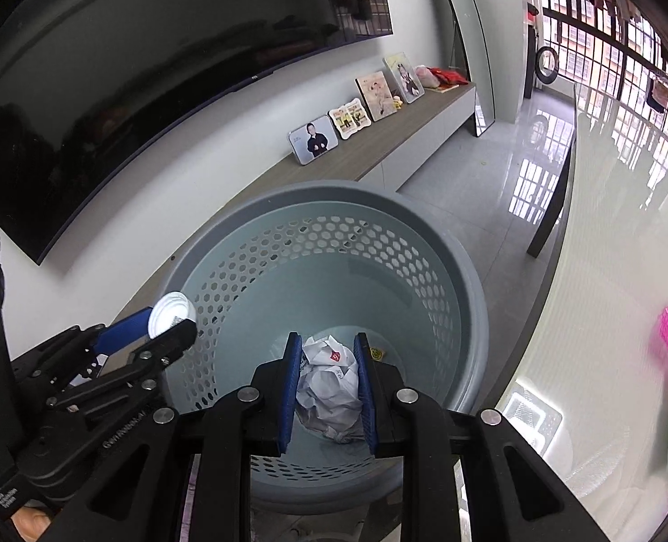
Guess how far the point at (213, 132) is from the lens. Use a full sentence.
Looking through the camera, the point at (213, 132) is about 0.664 metres away.
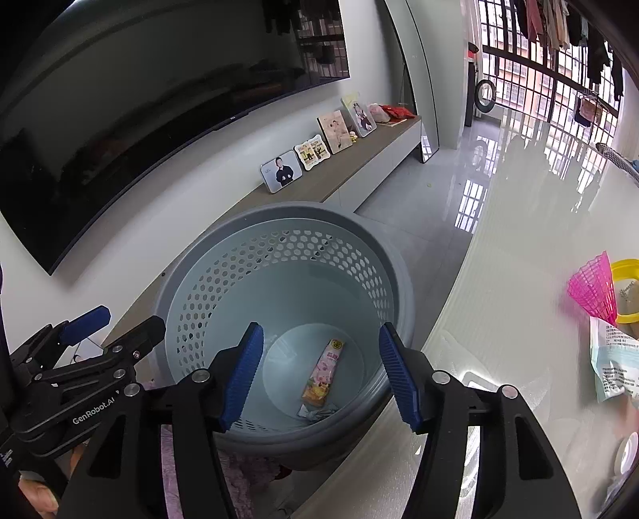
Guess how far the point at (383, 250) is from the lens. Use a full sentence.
Looking through the camera, the point at (383, 250) is about 0.219 metres away.
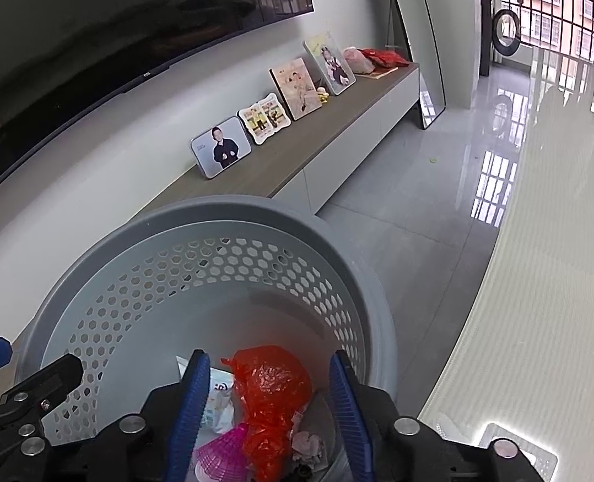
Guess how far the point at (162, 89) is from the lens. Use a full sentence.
Looking through the camera, the point at (162, 89) is about 0.782 metres away.
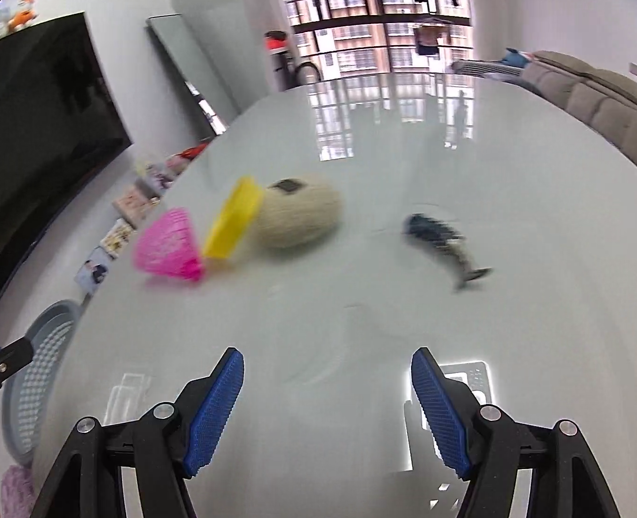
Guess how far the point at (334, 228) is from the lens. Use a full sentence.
Looking through the camera, the point at (334, 228) is about 0.231 metres away.
